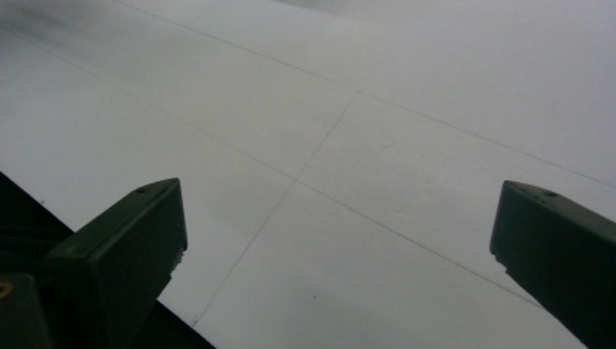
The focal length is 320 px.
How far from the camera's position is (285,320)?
0.177 metres

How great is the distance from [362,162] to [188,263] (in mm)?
133

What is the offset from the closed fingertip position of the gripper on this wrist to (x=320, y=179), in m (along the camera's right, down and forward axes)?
(0.000, -0.003, 0.106)

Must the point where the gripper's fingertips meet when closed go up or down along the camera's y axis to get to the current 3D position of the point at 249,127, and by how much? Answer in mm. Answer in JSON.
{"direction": "up", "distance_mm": 43}

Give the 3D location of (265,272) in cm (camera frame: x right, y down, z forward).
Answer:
(-2.6, 6.0, 19.1)

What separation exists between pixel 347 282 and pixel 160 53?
271 millimetres

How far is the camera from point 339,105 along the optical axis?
0.248 meters

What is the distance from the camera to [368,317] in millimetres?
174

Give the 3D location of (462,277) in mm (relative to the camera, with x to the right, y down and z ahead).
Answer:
(88, 58, 179)

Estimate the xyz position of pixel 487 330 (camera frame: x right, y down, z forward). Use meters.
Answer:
(0.095, 0.082, 0.165)

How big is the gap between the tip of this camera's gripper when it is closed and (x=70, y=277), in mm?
77

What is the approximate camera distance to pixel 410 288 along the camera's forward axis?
179 mm

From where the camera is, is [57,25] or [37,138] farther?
[57,25]

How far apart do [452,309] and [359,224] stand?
0.068 metres

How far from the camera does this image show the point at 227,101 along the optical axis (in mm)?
262

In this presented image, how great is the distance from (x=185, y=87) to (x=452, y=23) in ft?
0.798

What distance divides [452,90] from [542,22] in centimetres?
11.5

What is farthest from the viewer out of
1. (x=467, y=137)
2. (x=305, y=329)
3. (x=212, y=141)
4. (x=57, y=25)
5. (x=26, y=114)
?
(x=57, y=25)

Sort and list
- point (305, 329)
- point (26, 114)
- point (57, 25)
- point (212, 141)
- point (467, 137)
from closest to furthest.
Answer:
point (305, 329) → point (467, 137) → point (212, 141) → point (26, 114) → point (57, 25)

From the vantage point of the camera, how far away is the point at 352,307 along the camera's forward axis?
177mm

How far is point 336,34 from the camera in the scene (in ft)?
0.946

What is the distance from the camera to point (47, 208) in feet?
0.752

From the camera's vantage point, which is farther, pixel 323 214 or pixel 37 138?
pixel 37 138

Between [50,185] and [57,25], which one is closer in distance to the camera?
[50,185]

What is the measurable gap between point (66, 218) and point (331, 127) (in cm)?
20.3

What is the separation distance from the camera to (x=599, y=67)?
24.0 centimetres

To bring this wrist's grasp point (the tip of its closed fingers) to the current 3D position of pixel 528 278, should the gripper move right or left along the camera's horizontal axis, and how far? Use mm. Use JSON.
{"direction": "right", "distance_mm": 48}
